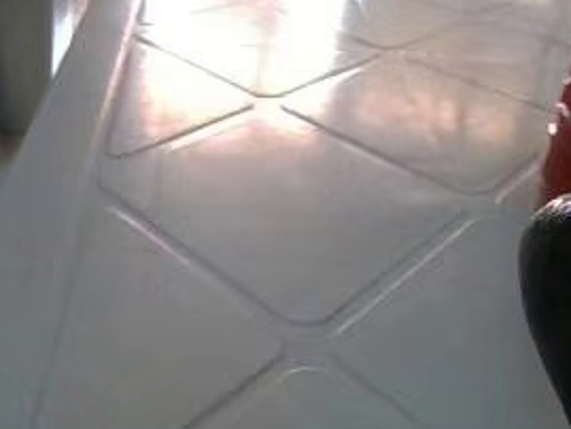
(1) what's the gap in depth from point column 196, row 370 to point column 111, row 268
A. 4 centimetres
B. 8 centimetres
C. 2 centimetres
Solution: A. 4 centimetres
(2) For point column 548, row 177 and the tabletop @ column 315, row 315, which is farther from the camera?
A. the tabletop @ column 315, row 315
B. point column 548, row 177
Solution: B. point column 548, row 177
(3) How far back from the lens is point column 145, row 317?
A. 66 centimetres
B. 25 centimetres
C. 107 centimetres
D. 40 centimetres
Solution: B. 25 centimetres
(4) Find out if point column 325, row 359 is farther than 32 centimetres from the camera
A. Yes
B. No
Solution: B. No
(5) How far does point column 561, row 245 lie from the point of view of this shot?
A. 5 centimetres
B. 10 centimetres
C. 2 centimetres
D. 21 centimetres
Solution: B. 10 centimetres
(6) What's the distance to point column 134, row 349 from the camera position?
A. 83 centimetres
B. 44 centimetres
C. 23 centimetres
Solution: C. 23 centimetres
